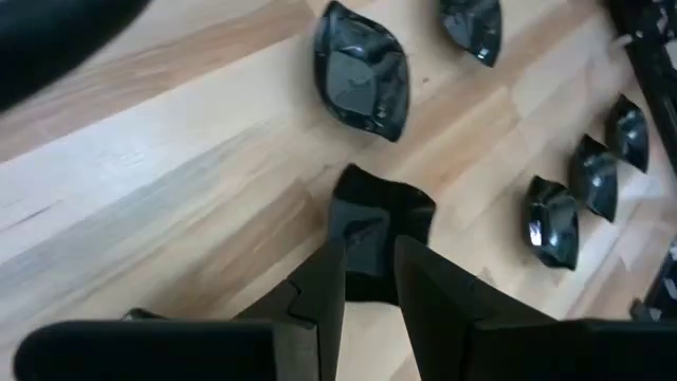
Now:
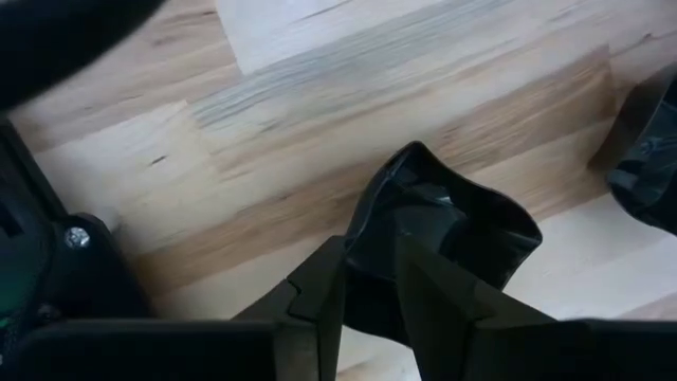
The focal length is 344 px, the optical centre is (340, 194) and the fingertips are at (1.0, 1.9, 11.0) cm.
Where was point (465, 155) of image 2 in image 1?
[215, 289]
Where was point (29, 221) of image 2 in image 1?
out of view
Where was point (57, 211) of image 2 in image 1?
out of view
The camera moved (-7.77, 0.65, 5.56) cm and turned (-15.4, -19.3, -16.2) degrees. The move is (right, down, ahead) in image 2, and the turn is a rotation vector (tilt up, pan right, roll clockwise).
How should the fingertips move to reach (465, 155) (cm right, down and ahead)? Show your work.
In image 1: (215, 289)
Lens distortion: small
Without the rotation = (215, 289) rotated by (15.4, 19.3, 16.2) degrees = (330, 172)
Parallax in x = 330 - 465 = -135 px
Pixels from centre = 330 - 340 = -10 px
Depth = (focal length × move right - pixels from centre × move ahead) / parallax = (344 × (-7.77) - (-10) × 5.56) / (-135) = (-2672.88 - (-55.6)) / (-135) = -2617.28 / (-135) = 19.4 cm
Right of the camera = (x - centre x) × depth / focal length = (465 - 340) × 19.4 / 344 = 7.0 cm
Down from the camera = (y - centre y) × depth / focal length = (155 - 194) × 19.4 / 344 = -2.2 cm
From the fingertips = (right, down, depth) - fingertips = (7.0, -2.2, 19.4) - (1.0, 1.9, 11.0) = (6.0, -4.1, 8.4) cm
Would the fingertips close on that exact spot? no
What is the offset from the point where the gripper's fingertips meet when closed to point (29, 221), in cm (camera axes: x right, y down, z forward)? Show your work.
In image 1: out of view, so can't triangulate
Estimated depth ≈ 14.7 cm
Right of the camera ≈ -13.5 cm
Down from the camera ≈ 1.2 cm
From the fingertips = (right, down, depth) - fingertips = (-13.5, 1.2, 14.7) - (1.0, 1.9, 11.0) = (-14.5, -0.7, 3.7) cm
Would the fingertips close on that exact spot? no
